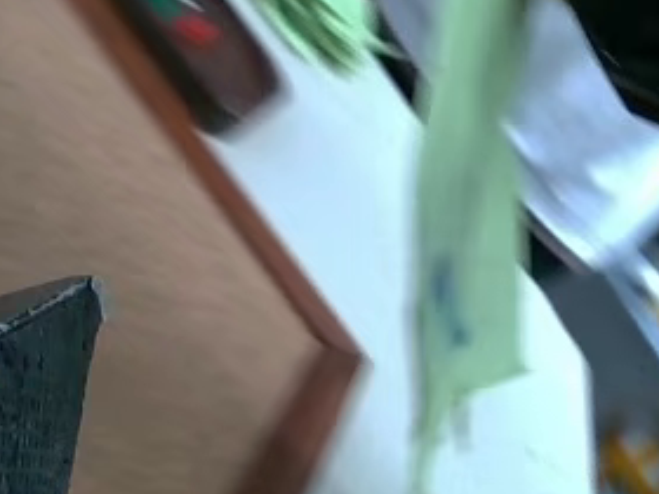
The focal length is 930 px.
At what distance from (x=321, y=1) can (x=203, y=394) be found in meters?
0.347

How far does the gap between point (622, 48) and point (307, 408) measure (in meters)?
0.171

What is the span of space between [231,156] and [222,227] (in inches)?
2.37

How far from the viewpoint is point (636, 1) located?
0.349 ft

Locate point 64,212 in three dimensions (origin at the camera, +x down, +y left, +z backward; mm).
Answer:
(-8, 61, -213)

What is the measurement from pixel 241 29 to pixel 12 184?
20.4 centimetres

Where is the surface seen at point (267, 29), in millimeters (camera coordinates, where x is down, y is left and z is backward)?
(-108, 31, -454)

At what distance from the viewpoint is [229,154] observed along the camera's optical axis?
0.333 m

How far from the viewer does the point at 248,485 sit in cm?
21.6

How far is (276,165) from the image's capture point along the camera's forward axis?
365 millimetres

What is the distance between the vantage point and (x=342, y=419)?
0.274 m

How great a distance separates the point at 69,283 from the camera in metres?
0.101

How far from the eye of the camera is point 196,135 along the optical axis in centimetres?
29.1

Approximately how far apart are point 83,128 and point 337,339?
0.349 feet

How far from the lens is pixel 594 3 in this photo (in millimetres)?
106

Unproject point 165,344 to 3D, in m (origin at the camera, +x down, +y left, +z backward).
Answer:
(0.023, 0.039, -0.219)

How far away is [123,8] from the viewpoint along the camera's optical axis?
0.318m

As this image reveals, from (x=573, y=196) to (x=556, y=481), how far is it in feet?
1.504
